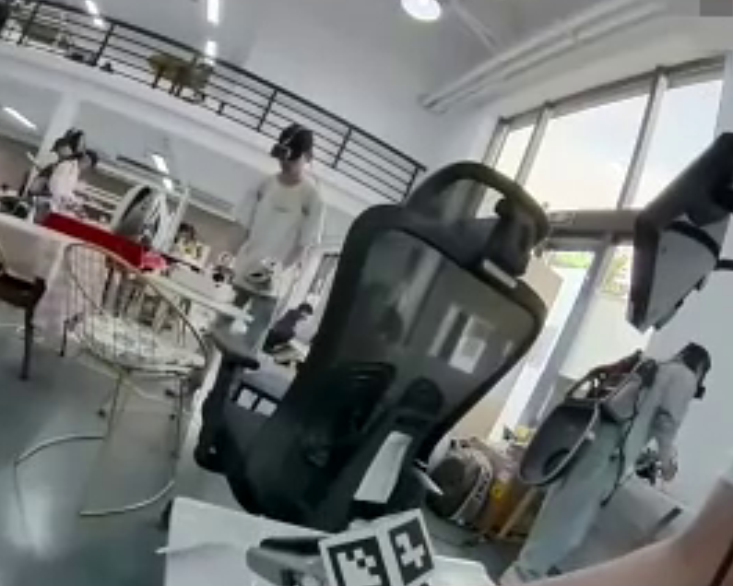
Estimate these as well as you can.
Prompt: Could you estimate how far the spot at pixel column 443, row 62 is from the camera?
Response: It's about 6.18 meters away.

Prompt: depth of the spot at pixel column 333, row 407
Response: 0.80 meters.

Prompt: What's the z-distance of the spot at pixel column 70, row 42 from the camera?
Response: The depth is 5.01 meters.

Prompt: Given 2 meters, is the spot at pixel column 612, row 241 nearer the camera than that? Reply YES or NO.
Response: NO

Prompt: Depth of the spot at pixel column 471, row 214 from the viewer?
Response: It's roughly 0.79 meters from the lens.

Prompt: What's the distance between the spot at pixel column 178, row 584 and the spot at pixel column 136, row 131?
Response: Roughly 6.73 meters in a straight line.

